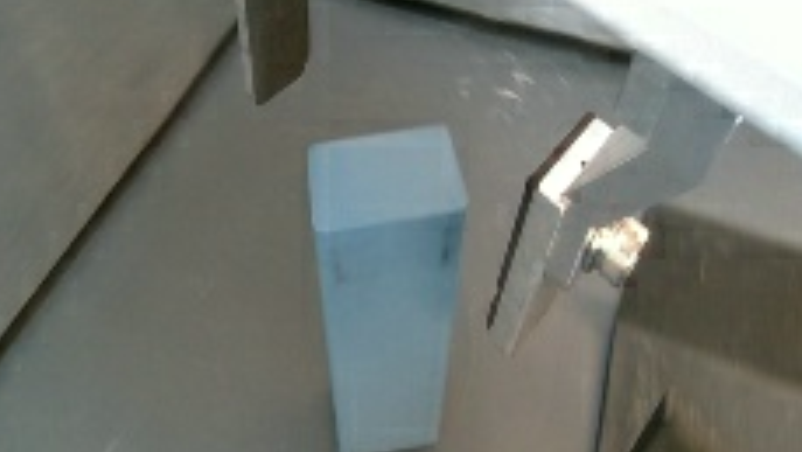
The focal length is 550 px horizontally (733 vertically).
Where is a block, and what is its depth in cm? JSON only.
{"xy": [386, 211], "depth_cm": 14.1}
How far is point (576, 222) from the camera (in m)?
0.10
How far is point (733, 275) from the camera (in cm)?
21.6
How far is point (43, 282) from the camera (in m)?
0.26
